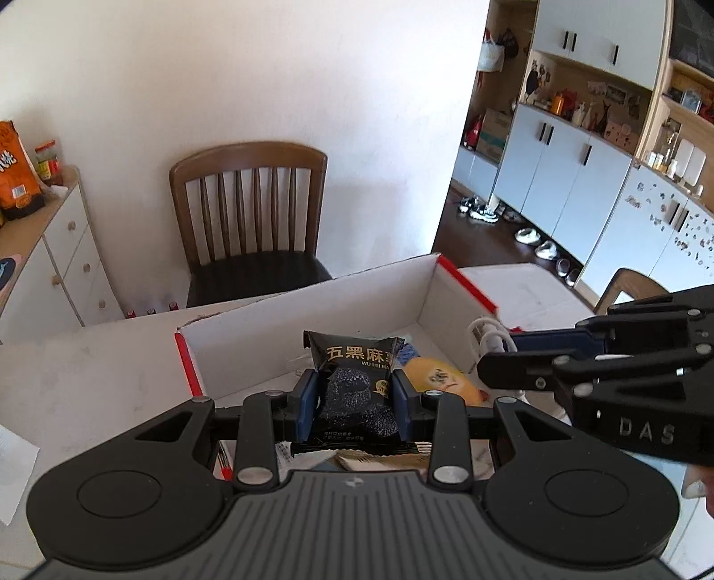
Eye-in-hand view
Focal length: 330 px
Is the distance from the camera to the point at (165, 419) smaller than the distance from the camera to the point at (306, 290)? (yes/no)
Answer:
yes
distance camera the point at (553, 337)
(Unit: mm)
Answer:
approximately 150 mm
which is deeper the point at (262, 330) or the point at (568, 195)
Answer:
the point at (568, 195)
